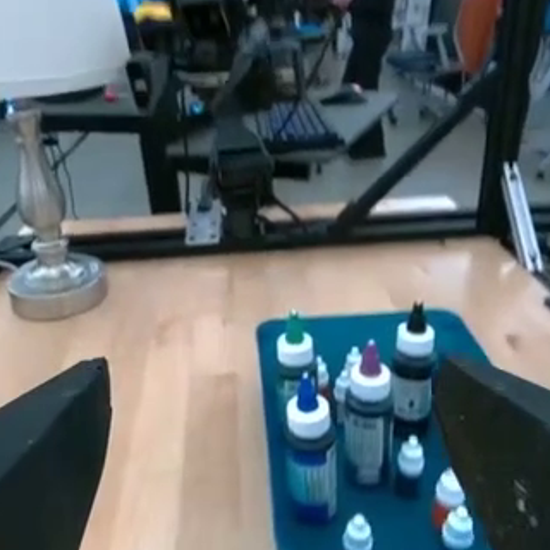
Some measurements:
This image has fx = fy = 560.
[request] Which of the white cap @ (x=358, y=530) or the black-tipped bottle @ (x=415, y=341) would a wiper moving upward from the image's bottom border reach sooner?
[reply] The white cap.
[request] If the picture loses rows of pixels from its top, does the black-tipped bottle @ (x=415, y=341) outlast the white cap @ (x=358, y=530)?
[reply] No.
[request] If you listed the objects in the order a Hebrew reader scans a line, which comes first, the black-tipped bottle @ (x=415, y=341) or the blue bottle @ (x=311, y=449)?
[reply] The black-tipped bottle.
